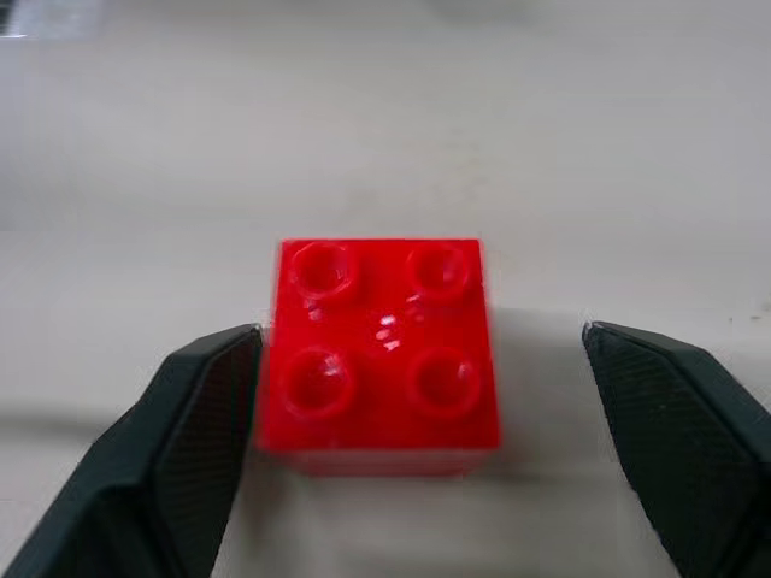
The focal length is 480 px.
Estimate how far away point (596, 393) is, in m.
0.092
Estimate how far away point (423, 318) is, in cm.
7.4
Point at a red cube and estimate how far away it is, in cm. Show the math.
Pixel: (378, 384)
Edge pixels: (268, 357), (490, 357)
Span in pixels = 490 - 268 = 222 px
Actual span: about 3.3 cm
Distance = focal length * actual span / span in pixels = 480 * 3.3 / 222 = 7.1 cm
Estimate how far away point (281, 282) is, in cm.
7.7
